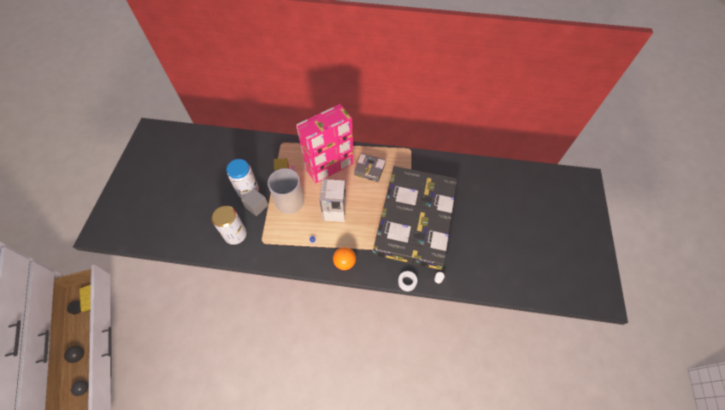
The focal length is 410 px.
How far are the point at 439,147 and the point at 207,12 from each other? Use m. 0.99 m
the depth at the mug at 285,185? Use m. 1.25 m
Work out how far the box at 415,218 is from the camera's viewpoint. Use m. 1.17 m
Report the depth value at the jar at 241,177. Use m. 1.16 m
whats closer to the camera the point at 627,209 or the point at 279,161 the point at 279,161
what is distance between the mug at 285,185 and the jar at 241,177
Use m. 0.14 m
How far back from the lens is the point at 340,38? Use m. 1.31 m
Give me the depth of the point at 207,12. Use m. 1.29 m
